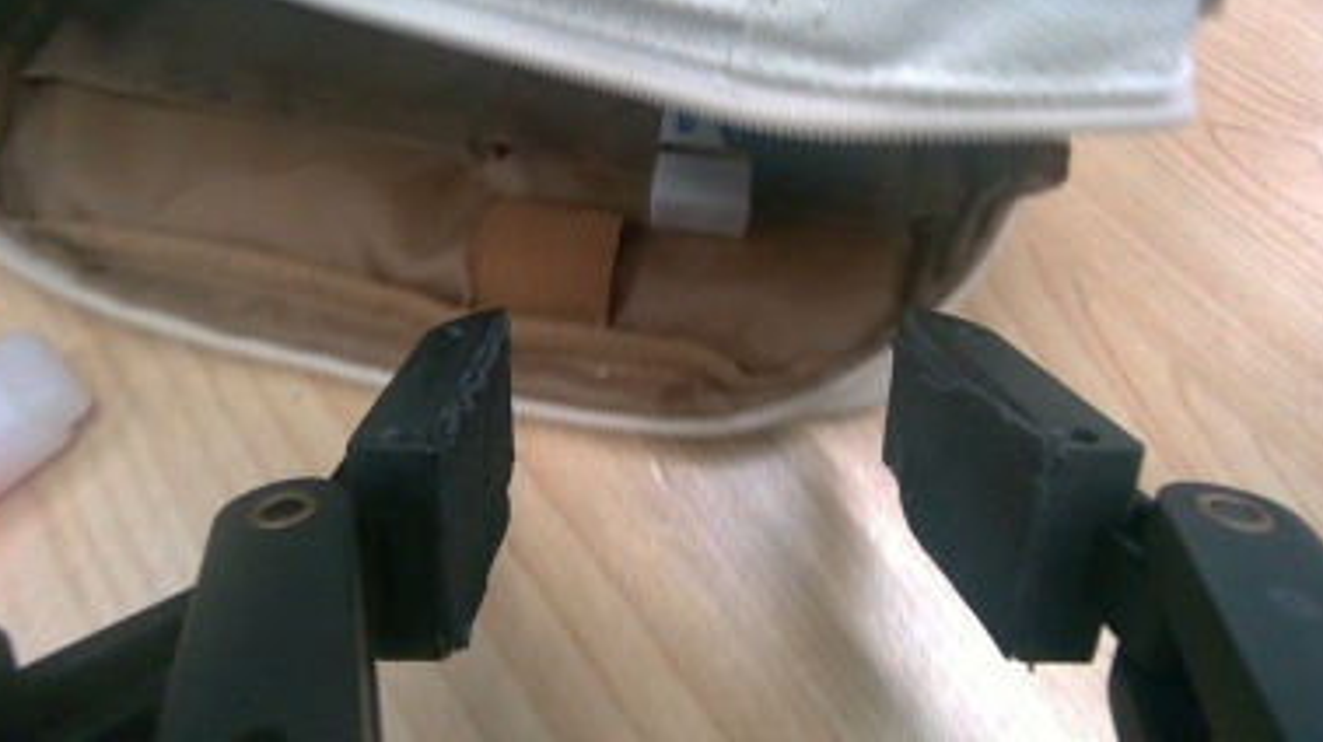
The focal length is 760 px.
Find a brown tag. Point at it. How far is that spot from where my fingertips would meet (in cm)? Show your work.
Where the fingertips would meet: at (695, 365), depth ≈ 11.2 cm
Brown tag: at (547, 243), depth ≈ 13.7 cm
Ahead = object depth − fingertip depth = 13.7 − 11.2 = 2.5 cm
Right of the fingertips ≈ -2.5 cm
Down from the fingertips ≈ -2.1 cm
Total distance = √(ahead² + right² + down²) = √(2.5² + (-2.5)² + (-2.1)²) = 4.1 cm
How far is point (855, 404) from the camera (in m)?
0.136
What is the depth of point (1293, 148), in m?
0.154
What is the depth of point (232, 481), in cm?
13.9
